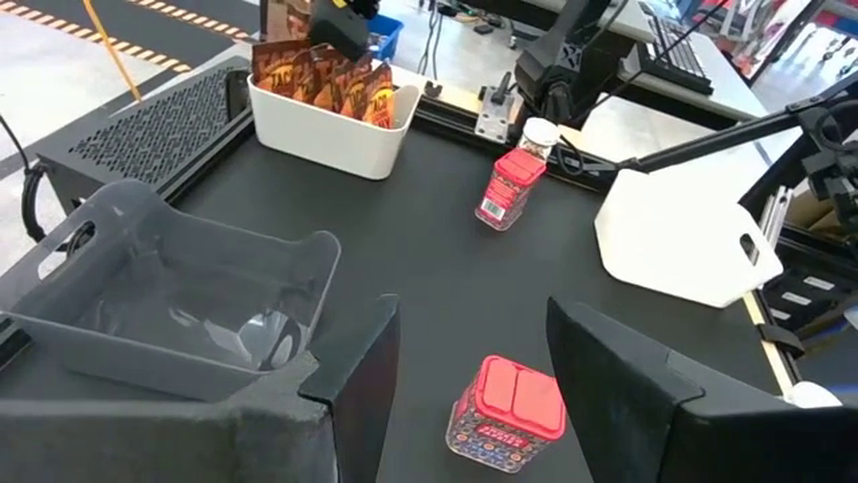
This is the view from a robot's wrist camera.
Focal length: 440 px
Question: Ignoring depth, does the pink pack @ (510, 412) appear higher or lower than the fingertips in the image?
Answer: Lower

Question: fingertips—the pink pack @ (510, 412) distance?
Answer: About 0.216m

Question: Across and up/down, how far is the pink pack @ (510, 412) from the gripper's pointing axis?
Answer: Right 0.043m and down 0.154m

